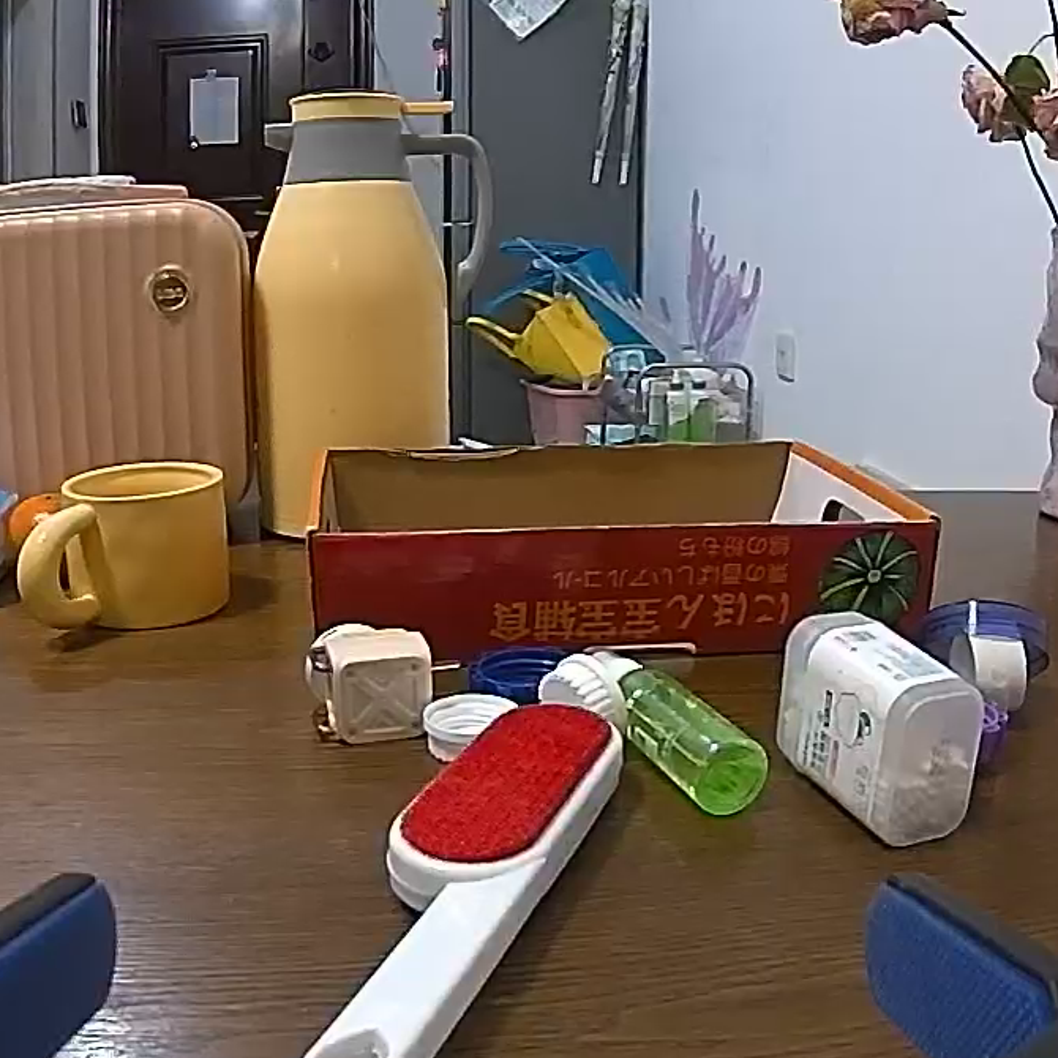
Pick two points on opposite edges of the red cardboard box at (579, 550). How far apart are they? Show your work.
True size ~ 32.5 cm
Opposite edges: (310, 555), (937, 544)
Size in pixels = sqrt((937 - 310)**2 + (555 - 544)**2) = 627 px
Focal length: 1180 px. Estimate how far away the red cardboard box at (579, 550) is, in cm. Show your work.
Distance = focal length * true size / size in pixels = 1180 * 32.5 / 627 = 61.2 cm
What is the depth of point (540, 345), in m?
3.029
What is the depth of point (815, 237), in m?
2.045
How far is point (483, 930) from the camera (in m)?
0.332
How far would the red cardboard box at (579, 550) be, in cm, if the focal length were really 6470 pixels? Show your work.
Distance = focal length * true size / size in pixels = 6470 * 32.5 / 627 = 335.4 cm
